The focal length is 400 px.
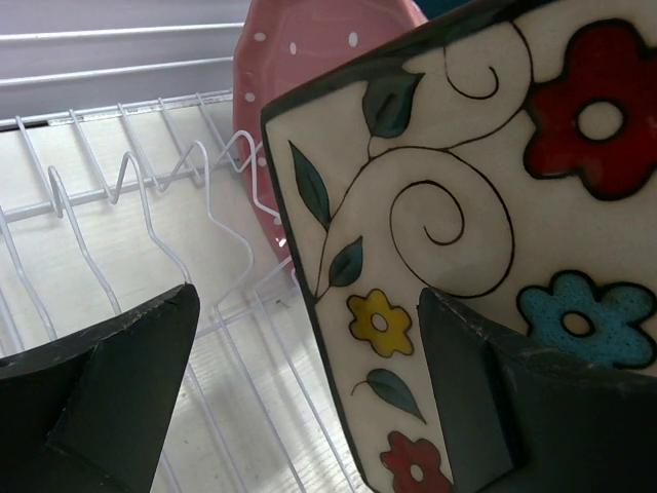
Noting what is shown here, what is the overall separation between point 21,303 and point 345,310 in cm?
19.0

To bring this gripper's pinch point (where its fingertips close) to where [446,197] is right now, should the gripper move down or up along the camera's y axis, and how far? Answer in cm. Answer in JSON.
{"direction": "up", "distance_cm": 3.2}

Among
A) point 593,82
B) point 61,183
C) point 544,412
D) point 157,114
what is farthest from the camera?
point 157,114

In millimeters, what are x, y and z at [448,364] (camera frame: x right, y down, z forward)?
(36, 32, 114)

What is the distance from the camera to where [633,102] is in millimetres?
84

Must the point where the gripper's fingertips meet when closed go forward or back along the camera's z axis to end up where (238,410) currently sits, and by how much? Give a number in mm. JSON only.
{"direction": "forward", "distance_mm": 110}

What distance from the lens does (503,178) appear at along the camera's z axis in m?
0.105

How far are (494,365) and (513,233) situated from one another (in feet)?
0.131

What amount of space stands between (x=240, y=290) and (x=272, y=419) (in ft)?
0.294

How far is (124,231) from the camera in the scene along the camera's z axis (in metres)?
0.262

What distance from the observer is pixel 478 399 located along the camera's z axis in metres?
0.092

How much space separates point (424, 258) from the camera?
0.425 ft

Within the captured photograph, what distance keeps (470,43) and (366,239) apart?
0.224ft

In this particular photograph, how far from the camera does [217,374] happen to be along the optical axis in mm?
260

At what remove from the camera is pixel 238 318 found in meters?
0.277

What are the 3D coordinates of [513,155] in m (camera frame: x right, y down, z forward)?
(0.049, -0.024, 0.102)

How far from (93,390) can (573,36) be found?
0.423 feet

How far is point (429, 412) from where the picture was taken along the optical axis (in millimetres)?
152

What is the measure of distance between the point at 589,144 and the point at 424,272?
58mm

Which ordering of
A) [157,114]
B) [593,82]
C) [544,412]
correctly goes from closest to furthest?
[544,412] < [593,82] < [157,114]

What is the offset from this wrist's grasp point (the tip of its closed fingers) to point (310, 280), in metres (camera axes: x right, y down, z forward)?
(0.001, -0.004, 0.021)

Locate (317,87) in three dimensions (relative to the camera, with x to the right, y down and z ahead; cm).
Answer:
(-0.1, -5.7, 14.0)

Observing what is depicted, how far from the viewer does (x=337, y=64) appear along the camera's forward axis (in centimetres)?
19.1

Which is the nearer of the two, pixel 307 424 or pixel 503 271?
pixel 503 271

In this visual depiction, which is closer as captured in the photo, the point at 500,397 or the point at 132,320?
the point at 500,397

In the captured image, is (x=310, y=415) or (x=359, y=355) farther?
(x=310, y=415)

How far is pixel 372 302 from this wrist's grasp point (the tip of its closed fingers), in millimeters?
25
